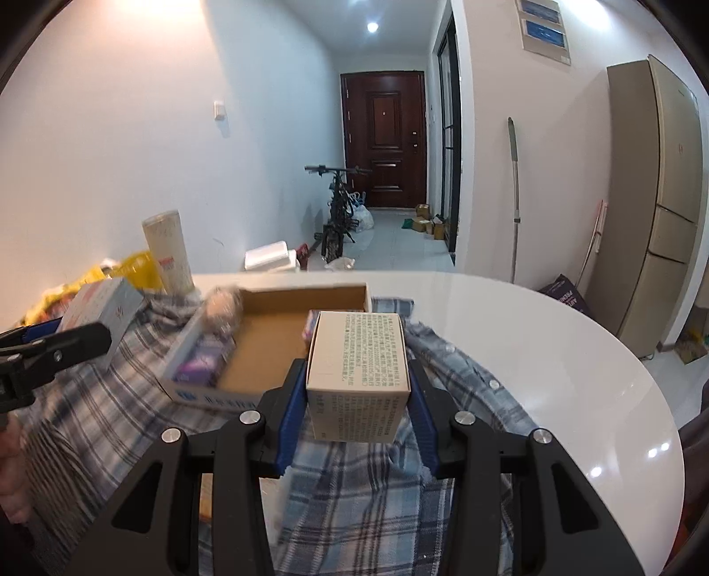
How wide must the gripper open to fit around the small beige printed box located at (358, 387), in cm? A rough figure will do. Just about 4 cm.
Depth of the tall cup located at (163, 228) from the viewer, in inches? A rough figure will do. It's 16 in away.
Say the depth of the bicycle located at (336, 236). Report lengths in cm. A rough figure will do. Maybe 196 cm.
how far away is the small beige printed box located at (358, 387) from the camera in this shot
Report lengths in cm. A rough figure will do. 10 cm or so.
